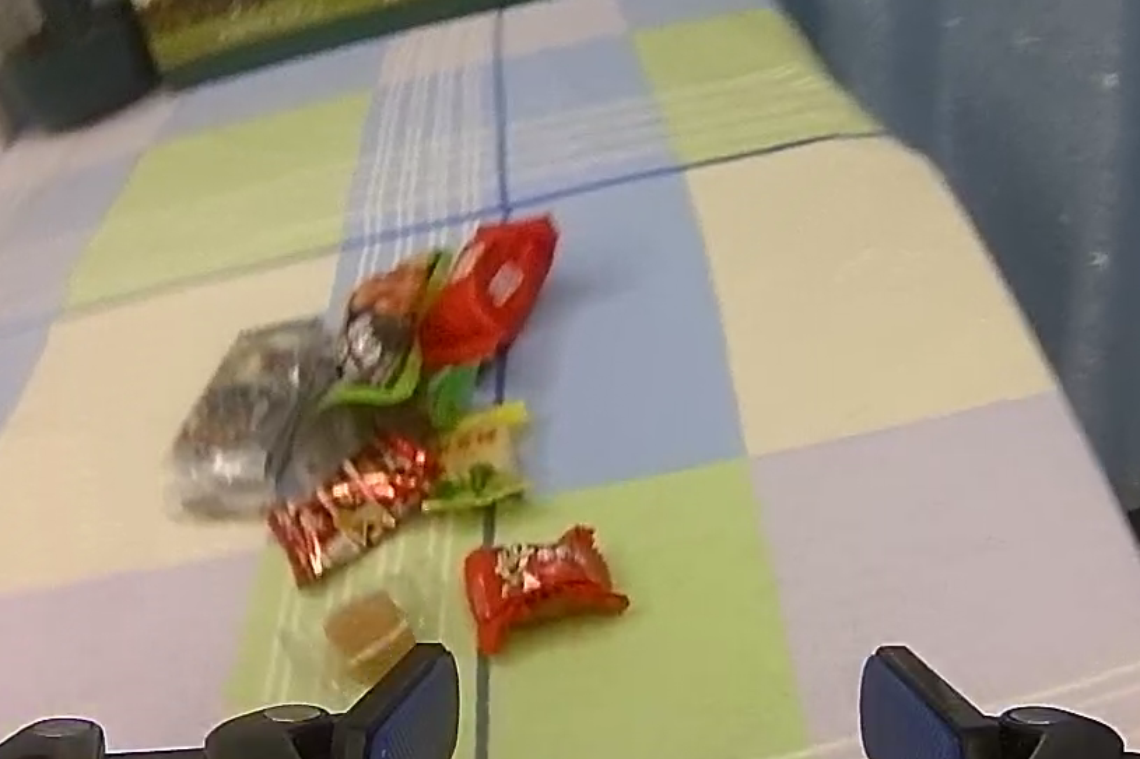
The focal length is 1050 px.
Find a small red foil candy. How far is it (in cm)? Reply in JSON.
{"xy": [543, 586], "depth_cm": 26.4}
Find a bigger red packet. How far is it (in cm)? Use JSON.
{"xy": [501, 290], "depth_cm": 35.7}
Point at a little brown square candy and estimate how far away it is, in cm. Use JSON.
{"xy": [371, 632], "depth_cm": 26.0}
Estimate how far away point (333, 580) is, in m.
0.294
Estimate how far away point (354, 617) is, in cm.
26.4
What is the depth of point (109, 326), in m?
0.420
